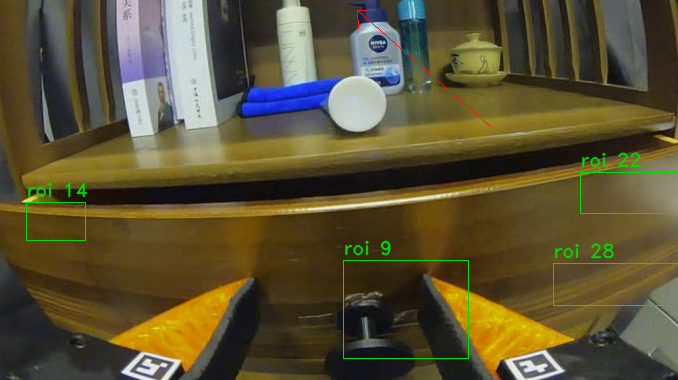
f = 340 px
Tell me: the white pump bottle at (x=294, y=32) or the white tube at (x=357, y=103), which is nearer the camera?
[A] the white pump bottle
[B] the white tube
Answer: B
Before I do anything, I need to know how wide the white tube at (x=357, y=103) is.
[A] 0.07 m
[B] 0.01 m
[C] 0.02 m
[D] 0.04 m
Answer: D
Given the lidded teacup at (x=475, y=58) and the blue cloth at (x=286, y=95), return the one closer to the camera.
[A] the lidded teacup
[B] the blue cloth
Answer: B
